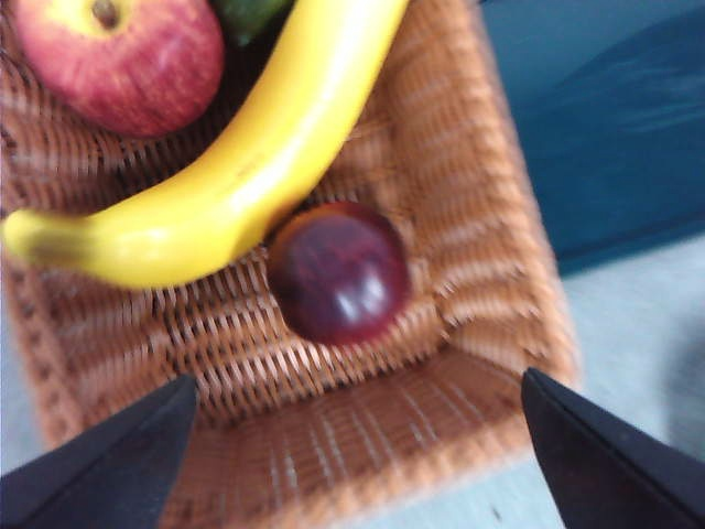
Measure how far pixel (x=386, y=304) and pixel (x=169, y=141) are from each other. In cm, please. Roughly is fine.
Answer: 13
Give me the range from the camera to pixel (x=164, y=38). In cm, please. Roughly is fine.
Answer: 18
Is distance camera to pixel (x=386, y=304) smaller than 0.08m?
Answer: nope
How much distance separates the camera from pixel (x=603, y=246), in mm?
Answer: 275
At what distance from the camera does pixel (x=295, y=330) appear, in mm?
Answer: 205
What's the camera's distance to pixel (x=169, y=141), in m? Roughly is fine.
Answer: 0.24
